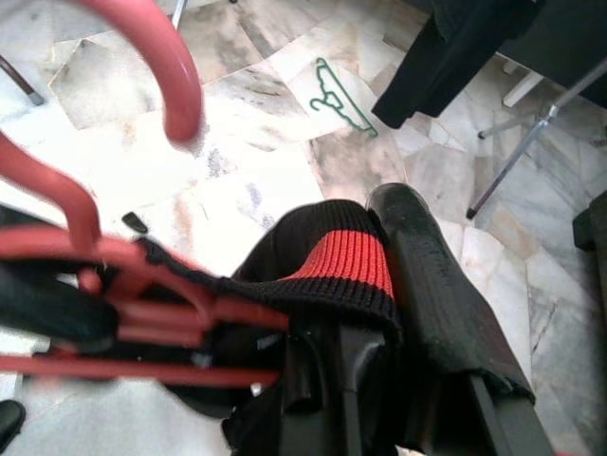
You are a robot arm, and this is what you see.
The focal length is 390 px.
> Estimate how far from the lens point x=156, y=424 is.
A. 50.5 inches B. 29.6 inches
B
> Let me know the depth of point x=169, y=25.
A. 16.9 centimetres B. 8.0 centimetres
B
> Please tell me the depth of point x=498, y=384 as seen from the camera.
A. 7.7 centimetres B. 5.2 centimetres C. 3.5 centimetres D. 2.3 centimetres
A
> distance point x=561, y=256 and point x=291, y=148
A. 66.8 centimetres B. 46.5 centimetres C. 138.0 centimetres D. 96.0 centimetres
D
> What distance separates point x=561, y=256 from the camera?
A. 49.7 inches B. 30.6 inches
A
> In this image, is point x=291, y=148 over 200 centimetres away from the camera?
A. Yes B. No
B
